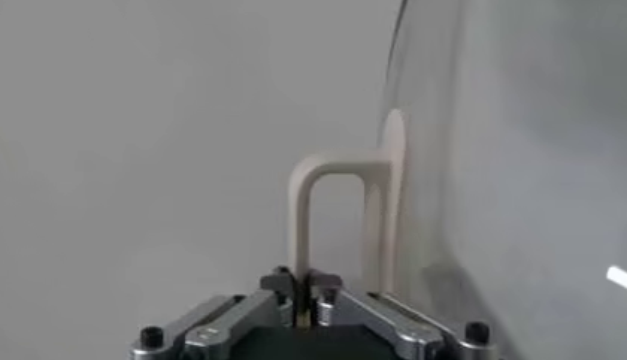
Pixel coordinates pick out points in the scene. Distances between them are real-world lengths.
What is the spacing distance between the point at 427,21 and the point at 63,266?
1.806ft

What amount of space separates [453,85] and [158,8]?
1.148 ft

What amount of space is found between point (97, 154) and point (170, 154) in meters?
0.091

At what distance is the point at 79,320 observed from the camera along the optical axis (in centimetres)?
65.0

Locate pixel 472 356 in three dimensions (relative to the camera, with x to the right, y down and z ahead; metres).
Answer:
(0.048, 0.054, 0.156)

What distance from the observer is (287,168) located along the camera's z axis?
60.7cm

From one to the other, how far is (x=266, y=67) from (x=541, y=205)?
0.331 metres

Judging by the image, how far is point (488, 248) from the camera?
47.8 centimetres

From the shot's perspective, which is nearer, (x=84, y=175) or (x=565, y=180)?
(x=565, y=180)

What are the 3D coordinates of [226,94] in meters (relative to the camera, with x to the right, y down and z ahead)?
(-0.105, -0.101, 0.577)

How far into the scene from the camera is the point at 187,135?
1.927 ft

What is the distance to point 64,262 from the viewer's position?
624 mm

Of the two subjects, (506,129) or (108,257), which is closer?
(506,129)

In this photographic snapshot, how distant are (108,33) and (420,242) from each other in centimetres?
45.8

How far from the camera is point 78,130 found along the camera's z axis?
0.576 metres

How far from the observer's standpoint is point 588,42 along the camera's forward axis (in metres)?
0.324

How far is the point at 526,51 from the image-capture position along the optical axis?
40.7 centimetres

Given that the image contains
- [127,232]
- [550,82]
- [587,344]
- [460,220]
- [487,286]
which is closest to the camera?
[587,344]

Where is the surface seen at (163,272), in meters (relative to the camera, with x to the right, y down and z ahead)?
(-0.199, 0.122, 0.636)

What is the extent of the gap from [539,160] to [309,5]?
306 millimetres

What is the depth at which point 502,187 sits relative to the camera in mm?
449

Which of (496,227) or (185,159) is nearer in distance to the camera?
(496,227)

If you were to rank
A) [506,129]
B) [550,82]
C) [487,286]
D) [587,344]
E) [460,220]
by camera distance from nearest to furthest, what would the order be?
[587,344] → [550,82] → [506,129] → [487,286] → [460,220]
